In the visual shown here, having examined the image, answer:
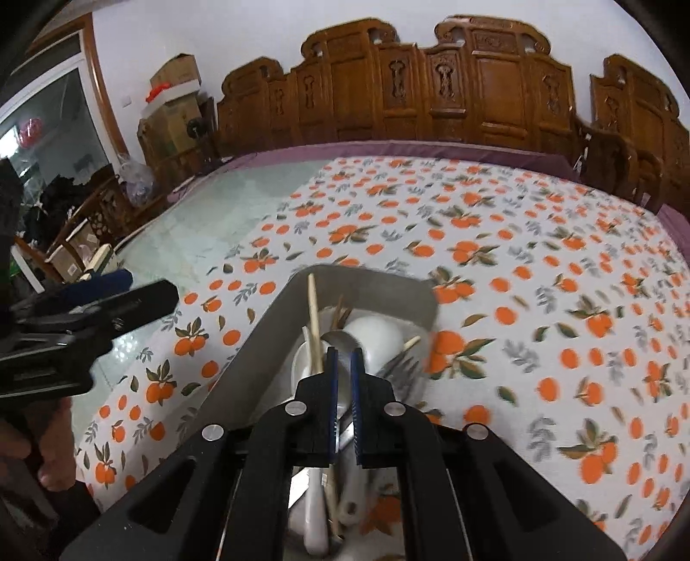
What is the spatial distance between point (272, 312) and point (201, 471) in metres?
0.157

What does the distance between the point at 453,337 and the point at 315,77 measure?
1449mm

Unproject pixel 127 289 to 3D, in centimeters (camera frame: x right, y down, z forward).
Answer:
(-17.7, -0.2, 16.5)

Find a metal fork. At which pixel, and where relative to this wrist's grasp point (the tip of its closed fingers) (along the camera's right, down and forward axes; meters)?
(401, 367), offset (0.044, 0.023, 0.068)

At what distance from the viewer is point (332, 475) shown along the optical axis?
0.136 metres

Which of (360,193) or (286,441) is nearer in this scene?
(286,441)

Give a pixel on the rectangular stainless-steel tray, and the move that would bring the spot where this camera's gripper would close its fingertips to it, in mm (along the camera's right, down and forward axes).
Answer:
[276,328], offset (-55, -6, 81)

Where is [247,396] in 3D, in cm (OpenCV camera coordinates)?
(-7.5, 8.2, 18.8)

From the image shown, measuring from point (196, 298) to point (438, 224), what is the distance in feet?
1.106

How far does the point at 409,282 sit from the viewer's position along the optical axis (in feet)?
0.644

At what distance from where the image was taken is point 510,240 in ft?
0.924

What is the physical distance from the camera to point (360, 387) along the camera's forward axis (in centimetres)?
9.2

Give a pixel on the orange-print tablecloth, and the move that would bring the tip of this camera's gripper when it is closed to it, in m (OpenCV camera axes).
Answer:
[539, 268], offset (0.221, -0.063, 0.111)

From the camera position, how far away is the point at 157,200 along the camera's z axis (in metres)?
1.380

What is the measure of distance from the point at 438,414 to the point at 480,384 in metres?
0.041

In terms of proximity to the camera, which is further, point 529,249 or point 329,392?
point 529,249

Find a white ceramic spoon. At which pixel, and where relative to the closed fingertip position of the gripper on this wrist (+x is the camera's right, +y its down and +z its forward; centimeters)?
(371,335), offset (2.0, -0.3, 7.0)

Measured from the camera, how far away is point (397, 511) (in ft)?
0.410

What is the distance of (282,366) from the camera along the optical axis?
222 mm

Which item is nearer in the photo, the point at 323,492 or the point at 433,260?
the point at 323,492

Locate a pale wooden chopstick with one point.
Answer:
[314,322]

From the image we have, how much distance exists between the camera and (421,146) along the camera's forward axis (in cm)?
92.7

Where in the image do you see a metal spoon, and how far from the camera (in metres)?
[343,341], 0.187 metres
